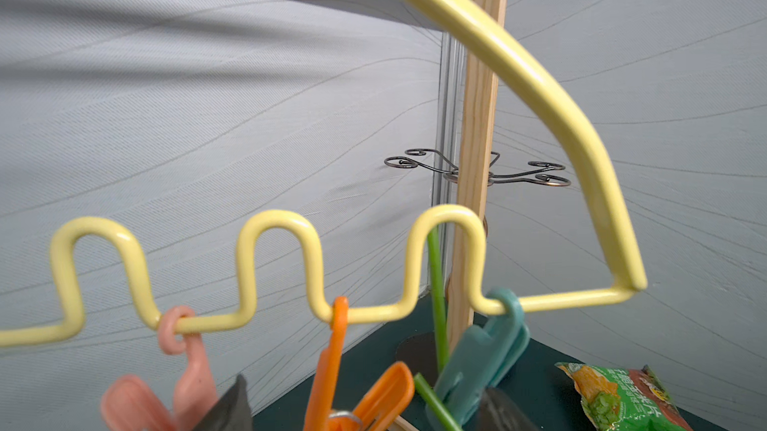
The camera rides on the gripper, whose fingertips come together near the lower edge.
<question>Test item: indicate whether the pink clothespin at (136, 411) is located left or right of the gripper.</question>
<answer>left</answer>
